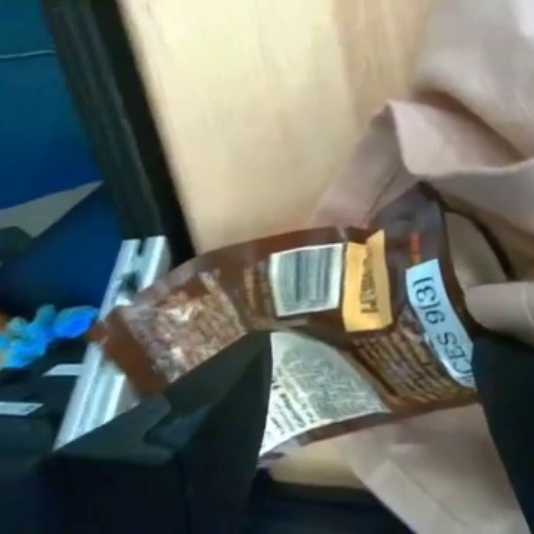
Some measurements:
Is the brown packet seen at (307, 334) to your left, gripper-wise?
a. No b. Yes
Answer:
b
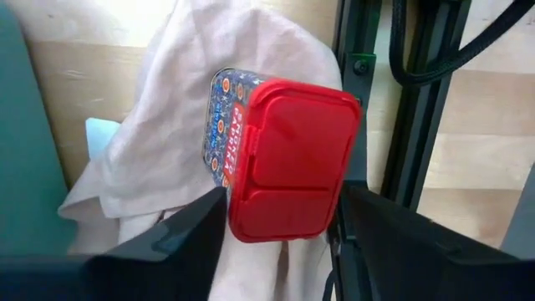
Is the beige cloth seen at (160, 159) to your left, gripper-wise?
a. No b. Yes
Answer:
b
